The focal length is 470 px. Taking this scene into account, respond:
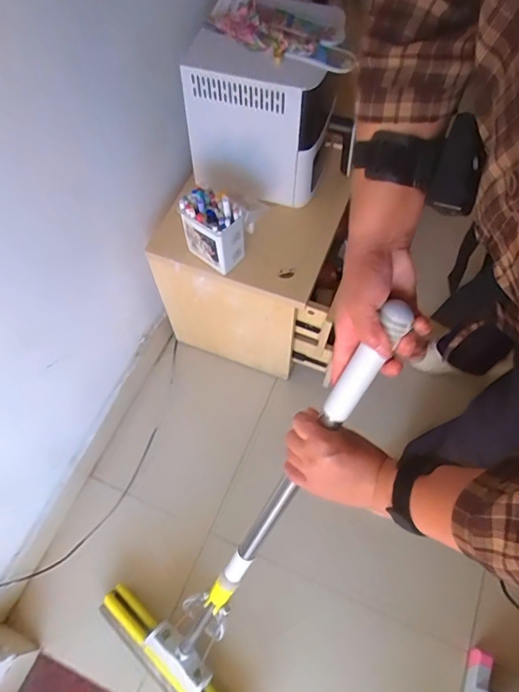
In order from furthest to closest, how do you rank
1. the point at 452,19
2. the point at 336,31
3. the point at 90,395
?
the point at 90,395, the point at 336,31, the point at 452,19

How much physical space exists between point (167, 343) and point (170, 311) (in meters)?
0.147

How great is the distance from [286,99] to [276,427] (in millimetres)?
763

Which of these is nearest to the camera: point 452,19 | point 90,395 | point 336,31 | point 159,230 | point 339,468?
point 452,19

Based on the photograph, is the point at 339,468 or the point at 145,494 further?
the point at 145,494

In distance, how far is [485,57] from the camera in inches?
12.18

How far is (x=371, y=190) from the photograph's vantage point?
1.266ft

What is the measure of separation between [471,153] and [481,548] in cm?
29.4

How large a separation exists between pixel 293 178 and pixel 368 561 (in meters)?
0.842

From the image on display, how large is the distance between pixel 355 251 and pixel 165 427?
876 mm

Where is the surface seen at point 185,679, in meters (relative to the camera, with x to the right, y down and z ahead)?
(-0.141, 0.633, 0.897)

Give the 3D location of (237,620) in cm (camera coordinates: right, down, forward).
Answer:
(-4.5, 57.2, 98.5)

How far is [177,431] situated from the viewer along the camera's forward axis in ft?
3.854

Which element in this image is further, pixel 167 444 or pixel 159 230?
pixel 167 444

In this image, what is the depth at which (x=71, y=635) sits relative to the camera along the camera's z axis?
3.411ft

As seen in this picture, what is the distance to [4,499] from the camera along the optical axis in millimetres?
925

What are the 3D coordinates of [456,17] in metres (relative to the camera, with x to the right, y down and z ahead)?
(0.140, -0.234, 0.337)

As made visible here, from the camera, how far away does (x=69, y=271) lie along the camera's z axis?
0.863 meters

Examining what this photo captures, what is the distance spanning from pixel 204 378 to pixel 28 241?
600 millimetres

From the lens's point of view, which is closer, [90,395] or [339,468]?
[339,468]

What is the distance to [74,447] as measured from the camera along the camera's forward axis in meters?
1.086

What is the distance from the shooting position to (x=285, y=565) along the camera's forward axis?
1.030 m

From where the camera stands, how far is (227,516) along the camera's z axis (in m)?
1.143
